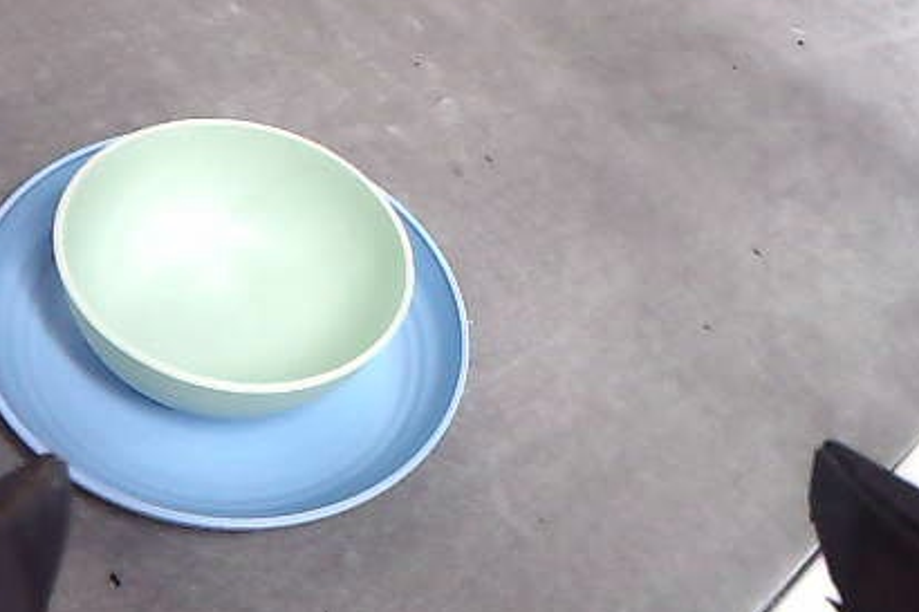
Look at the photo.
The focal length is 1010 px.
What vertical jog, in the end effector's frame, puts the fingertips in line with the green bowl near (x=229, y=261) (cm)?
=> 9.8 down
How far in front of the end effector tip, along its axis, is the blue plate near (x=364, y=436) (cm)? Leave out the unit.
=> 25.5
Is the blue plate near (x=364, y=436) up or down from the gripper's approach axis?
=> down
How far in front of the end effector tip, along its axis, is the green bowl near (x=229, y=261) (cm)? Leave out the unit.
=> 31.1
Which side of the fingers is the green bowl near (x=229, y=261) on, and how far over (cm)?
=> 9.6 left
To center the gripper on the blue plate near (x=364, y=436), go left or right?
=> left
